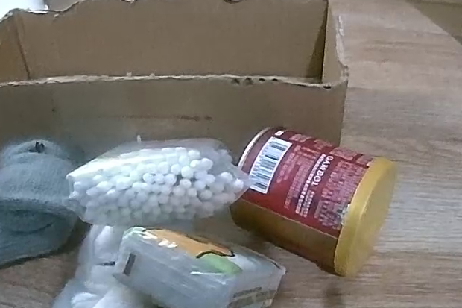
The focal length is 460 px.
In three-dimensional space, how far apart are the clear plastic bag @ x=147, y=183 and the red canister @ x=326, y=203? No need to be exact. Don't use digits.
Seven centimetres.
